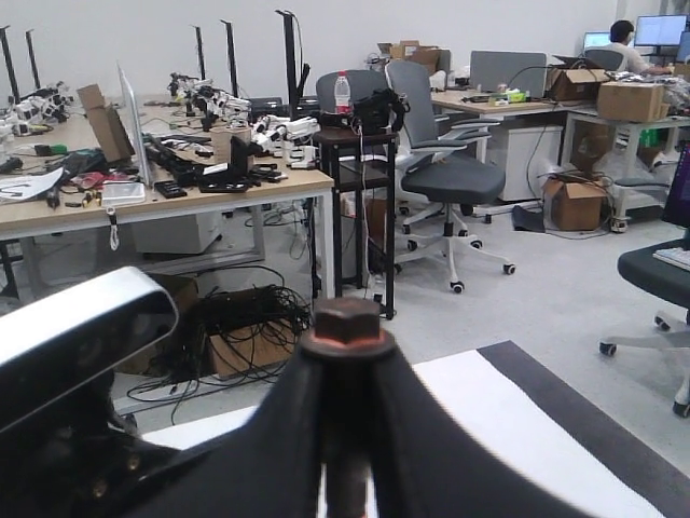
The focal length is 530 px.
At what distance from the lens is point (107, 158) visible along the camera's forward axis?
195.5cm

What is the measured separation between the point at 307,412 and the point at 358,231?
2352 mm

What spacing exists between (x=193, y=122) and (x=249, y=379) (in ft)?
5.13

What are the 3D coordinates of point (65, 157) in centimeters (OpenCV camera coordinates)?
(-105.6, -29.4, 201.1)

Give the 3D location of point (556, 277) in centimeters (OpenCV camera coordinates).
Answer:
(105.9, 21.4, 265.9)

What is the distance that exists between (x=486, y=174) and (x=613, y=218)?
103.3 centimetres

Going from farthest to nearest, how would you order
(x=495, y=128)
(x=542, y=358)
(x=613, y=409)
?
(x=495, y=128) → (x=542, y=358) → (x=613, y=409)

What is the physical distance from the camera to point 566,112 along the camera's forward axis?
348.4 cm

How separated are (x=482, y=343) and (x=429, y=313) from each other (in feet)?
1.02

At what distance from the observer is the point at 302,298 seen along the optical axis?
2.47 meters

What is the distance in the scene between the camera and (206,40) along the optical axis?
3.83 meters

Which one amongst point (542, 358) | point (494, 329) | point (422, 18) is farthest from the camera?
point (422, 18)

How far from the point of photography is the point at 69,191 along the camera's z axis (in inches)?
67.54

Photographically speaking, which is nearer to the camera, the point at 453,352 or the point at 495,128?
the point at 453,352

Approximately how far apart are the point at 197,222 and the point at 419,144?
1.26 meters

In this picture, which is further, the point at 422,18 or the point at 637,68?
the point at 422,18

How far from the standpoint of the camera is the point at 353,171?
7.078 feet

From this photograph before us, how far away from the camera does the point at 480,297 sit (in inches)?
98.08

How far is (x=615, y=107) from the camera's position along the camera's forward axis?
121.05 inches

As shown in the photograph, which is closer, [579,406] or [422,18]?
[579,406]

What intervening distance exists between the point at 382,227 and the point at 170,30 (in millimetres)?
2313

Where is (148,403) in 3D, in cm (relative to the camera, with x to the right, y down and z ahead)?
(-68.1, 58.0, 184.2)

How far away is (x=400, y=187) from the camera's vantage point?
8.457 feet
